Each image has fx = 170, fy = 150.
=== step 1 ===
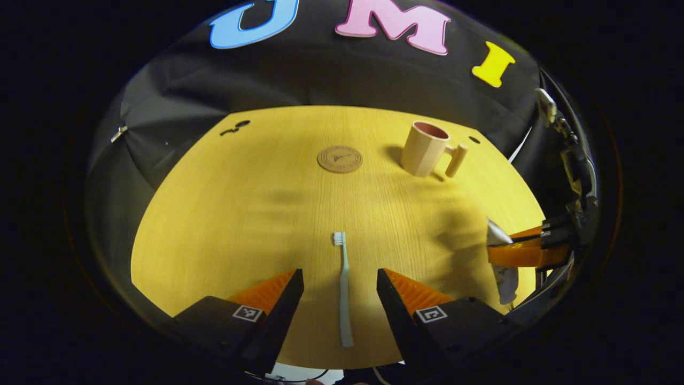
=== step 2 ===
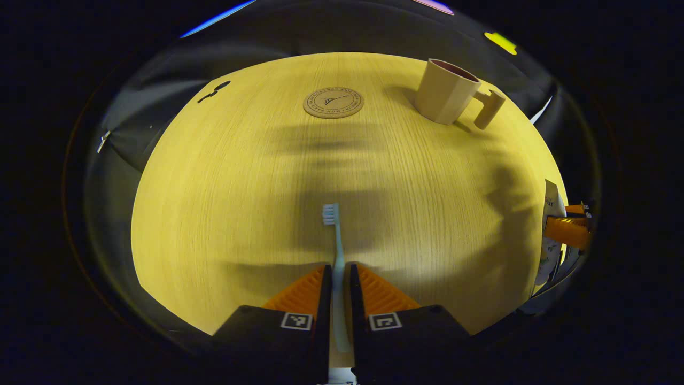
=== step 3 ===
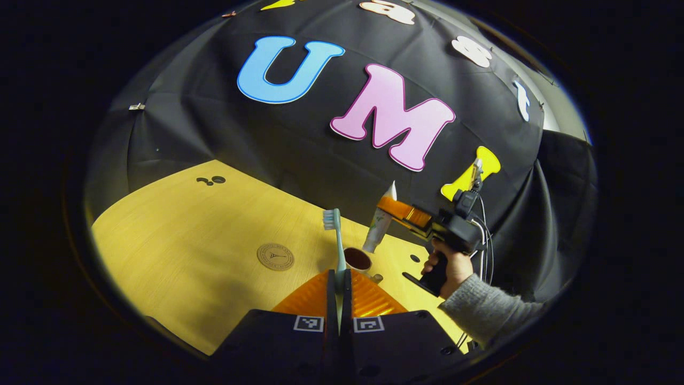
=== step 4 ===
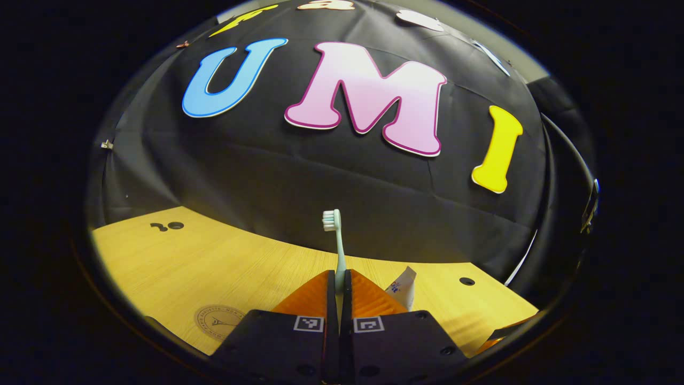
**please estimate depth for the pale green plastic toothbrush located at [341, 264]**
14.0 cm

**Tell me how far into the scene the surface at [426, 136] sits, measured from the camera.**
33.6 cm

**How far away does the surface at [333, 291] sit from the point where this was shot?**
10.2 cm

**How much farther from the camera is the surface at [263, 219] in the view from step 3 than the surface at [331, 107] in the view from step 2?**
25.3 cm

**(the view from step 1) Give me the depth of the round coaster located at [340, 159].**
34.5 cm

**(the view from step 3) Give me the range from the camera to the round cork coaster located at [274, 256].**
36.7 cm

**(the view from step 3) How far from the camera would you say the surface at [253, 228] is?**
41.7 cm

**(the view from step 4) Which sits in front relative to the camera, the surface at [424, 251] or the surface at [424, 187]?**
The surface at [424, 187]

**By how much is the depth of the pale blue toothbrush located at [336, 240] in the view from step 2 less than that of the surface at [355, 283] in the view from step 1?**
3.6 cm

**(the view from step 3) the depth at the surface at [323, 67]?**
37.2 cm

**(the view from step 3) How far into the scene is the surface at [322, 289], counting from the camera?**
10.4 cm

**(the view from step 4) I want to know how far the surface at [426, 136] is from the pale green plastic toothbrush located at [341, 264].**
35.7 cm

